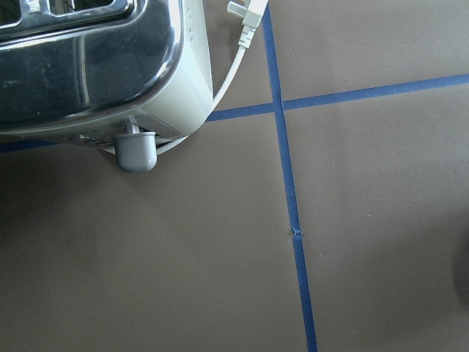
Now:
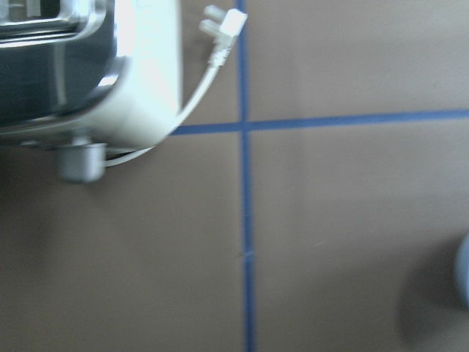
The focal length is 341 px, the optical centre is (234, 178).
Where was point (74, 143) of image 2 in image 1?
[130, 132]
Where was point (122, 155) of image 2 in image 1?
[162, 145]
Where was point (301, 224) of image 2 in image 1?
[346, 197]
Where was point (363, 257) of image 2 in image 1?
[411, 225]
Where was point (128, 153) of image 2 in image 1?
[168, 143]
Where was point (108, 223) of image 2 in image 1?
[154, 214]
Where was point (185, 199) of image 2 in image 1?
[227, 184]
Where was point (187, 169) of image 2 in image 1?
[226, 153]
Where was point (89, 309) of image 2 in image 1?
[143, 300]
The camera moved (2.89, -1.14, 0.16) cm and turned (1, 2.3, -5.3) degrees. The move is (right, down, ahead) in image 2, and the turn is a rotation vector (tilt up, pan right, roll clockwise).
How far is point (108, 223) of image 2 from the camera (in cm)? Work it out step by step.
Same point in image 1: (154, 214)
Lens distortion: small
Without the rotation = (154, 214) rotated by (-1, -2.3, 5.3) degrees = (136, 212)
Disparity in x = 136 − 108 = 28 px
Pixels from centre = 136 − 234 = -98 px
Depth = (focal length × move right − pixels from centre × move ahead) ÷ disparity = (341 × 2.89 − (-98) × 0.16) ÷ 28 = (985.49 − (-15.68)) ÷ 28 = 1001.17 ÷ 28 = 35.8 cm
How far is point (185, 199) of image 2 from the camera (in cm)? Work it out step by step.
Same point in image 1: (227, 184)
Lens distortion: small
Without the rotation = (227, 184) rotated by (-1, -2.3, 5.3) degrees = (212, 189)
Disparity in x = 212 − 185 = 27 px
Pixels from centre = 212 − 234 = -22 px
Depth = (focal length × move right − pixels from centre × move ahead) ÷ disparity = (341 × 2.89 − (-22) × 0.16) ÷ 27 = (985.49 − (-3.52)) ÷ 27 = 989.01 ÷ 27 = 36.6 cm
